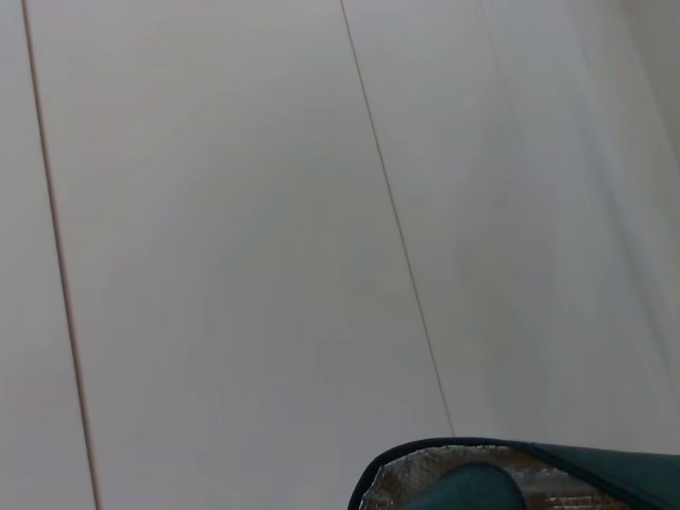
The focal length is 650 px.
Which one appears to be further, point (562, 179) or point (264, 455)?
point (562, 179)

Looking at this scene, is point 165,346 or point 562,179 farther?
point 562,179

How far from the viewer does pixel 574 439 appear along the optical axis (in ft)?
2.62

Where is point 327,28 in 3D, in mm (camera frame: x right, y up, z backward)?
(-6, 248, -700)

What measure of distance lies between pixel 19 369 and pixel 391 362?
332 mm

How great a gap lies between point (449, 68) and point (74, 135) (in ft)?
1.76

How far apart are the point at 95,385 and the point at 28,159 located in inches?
6.21

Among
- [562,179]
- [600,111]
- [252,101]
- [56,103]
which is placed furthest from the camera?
[600,111]

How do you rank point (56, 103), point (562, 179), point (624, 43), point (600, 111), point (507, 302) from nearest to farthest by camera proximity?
point (56, 103)
point (507, 302)
point (562, 179)
point (600, 111)
point (624, 43)

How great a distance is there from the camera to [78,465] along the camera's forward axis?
0.41m

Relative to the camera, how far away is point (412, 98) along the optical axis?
77.3 centimetres

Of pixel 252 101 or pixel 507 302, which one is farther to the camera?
pixel 507 302

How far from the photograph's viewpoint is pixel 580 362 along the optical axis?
858mm

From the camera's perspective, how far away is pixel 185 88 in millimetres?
545

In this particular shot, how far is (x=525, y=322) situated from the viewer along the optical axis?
797mm

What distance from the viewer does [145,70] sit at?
20.59 inches

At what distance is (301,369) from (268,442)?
6.8 centimetres

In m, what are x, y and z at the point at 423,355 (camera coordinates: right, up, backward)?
(0.091, -0.098, -0.653)

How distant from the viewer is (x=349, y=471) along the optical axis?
21.61 inches

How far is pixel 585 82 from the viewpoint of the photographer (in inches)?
45.60

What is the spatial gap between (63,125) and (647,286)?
951mm

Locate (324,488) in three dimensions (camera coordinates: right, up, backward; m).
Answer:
(-0.007, -0.187, -0.527)

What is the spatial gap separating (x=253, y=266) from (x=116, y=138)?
145mm
